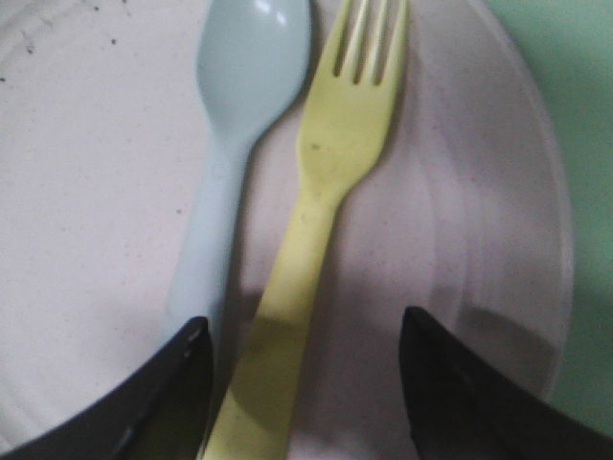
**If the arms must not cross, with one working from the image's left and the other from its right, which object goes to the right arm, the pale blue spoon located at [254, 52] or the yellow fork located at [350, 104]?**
the yellow fork

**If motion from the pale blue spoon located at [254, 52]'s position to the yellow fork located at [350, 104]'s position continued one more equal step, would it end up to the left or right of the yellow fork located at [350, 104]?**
right

